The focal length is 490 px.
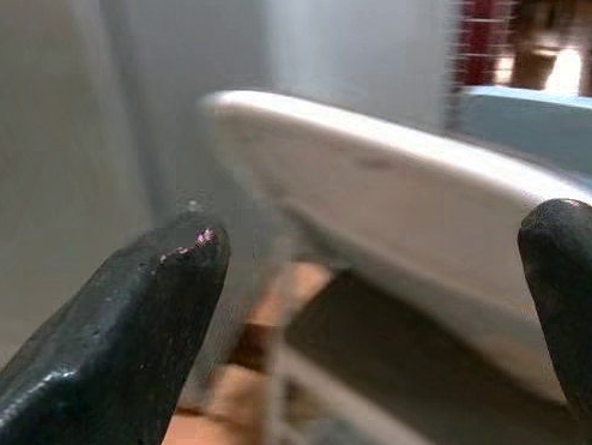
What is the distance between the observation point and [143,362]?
69 millimetres

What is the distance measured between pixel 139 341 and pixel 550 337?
7.3cm

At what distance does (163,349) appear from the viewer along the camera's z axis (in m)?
0.076

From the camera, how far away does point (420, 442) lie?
44.2cm

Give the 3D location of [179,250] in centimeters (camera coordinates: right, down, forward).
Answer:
(-1.9, 0.4, 8.1)

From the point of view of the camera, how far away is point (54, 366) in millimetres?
60

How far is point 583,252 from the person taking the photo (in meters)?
0.077

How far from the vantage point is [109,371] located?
0.063 meters

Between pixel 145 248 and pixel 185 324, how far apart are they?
0.014m

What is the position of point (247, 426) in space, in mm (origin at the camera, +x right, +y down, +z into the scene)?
(-80, 341, 833)

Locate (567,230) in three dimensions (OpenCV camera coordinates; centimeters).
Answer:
(4.8, 0.2, 8.3)

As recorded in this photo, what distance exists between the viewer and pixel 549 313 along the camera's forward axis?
0.295 ft

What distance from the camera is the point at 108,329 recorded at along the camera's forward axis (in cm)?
6.4

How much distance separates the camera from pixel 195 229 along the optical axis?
91 mm
